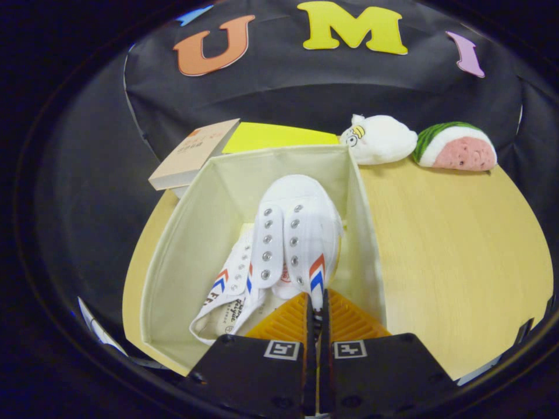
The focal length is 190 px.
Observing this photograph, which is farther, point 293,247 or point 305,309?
point 293,247

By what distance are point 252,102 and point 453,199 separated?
69.2 cm

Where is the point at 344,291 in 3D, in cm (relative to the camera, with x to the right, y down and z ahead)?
(8.2, 12.6, 21.8)

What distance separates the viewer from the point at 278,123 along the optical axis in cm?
61.0

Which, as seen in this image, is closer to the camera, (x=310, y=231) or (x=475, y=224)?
(x=310, y=231)

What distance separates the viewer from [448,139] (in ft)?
0.882

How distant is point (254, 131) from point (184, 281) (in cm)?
37.9

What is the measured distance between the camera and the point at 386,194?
343 millimetres

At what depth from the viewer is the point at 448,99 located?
1.159ft

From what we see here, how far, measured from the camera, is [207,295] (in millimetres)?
209

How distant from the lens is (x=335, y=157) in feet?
0.666

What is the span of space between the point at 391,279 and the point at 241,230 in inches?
10.07

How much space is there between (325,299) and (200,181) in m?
0.198

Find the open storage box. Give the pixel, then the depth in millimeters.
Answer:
[174,256], 169 millimeters

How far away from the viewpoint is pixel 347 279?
0.750 ft

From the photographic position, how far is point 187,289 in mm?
178

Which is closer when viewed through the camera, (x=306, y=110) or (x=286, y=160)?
(x=286, y=160)

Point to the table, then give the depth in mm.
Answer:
(454, 244), 219 mm

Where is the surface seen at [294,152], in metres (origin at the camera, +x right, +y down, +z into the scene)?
(0.015, -0.077, 0.210)
